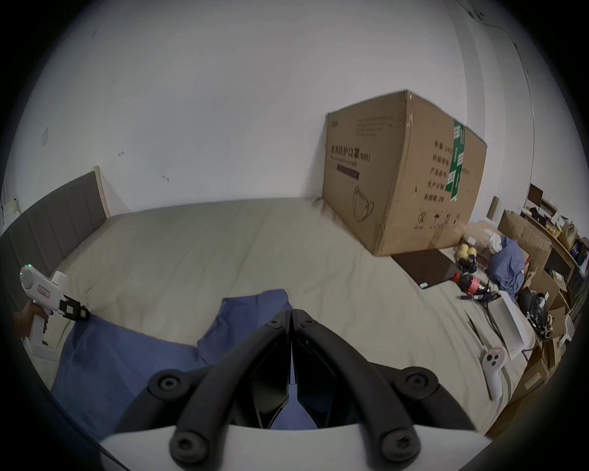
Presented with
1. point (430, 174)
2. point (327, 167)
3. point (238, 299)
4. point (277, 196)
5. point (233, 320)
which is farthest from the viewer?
point (277, 196)

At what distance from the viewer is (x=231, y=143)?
2.583 feet

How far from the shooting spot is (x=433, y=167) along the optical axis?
0.373 meters

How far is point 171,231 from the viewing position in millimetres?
585

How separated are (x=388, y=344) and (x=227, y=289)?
35.9cm

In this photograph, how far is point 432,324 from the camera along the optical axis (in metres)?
0.278

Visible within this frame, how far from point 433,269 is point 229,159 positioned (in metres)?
1.018

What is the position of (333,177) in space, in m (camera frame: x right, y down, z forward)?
(0.192, -0.288, 0.815)

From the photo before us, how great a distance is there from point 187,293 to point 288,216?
1.621ft

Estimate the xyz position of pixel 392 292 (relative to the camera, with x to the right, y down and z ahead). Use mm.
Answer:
(244, 139, 375)

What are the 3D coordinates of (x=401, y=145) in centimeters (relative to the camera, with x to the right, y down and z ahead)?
(26.9, -22.8, 34.6)

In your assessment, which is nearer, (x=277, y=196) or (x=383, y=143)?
(x=383, y=143)

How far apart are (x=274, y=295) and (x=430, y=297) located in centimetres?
40.1

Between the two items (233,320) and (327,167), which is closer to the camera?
(233,320)

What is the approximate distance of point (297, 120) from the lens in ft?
2.577

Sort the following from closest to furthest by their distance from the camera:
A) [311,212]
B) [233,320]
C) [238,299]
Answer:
1. [233,320]
2. [238,299]
3. [311,212]

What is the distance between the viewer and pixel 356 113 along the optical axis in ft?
1.719

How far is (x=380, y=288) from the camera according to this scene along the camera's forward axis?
15.27 inches

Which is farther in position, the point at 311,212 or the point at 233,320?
the point at 311,212

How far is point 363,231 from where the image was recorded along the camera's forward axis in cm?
57.4

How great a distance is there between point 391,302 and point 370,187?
1.156 feet

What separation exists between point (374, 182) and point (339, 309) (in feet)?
1.273

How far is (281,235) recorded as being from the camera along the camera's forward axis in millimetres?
594
